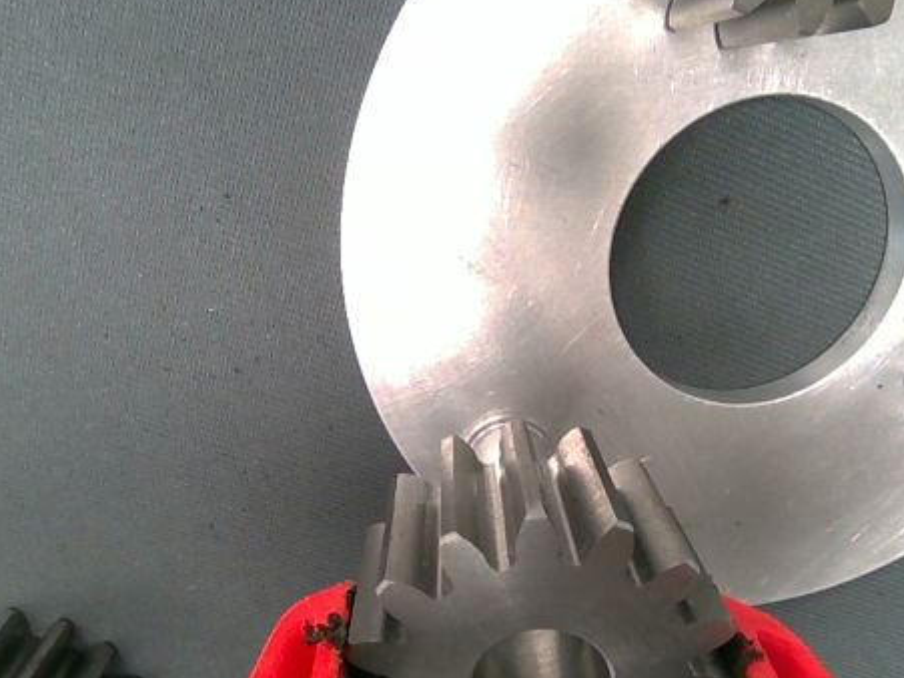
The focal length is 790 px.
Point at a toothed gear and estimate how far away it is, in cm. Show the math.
Location: (542, 616)
Edges: (354, 613), (730, 637)
Span in pixels = sqrt((730 - 354)^2 + (637 - 613)^2) = 377 px
Real span ≈ 3.9 cm
Distance from the camera = focal length * real span / span in pixels = 790 * 3.9 / 377 = 8.2 cm
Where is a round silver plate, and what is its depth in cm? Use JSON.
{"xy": [532, 81], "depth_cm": 11.8}
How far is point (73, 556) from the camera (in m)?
0.154
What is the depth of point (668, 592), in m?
0.079
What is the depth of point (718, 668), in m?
0.083
